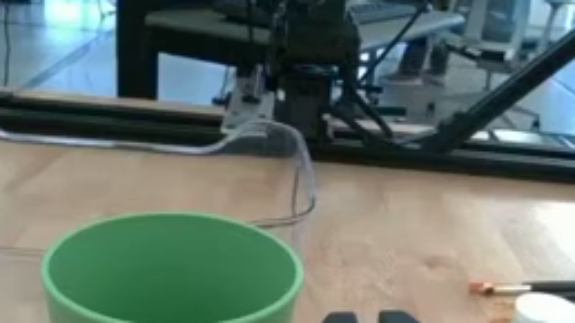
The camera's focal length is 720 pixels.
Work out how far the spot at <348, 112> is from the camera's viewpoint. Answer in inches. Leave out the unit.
30.9
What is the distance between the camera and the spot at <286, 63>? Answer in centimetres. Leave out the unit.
73.4
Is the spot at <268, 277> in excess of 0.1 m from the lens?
yes
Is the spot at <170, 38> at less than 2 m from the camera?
yes
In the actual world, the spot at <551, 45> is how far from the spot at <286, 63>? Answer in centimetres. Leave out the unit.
26.4
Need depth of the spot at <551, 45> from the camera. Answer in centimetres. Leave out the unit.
72.2
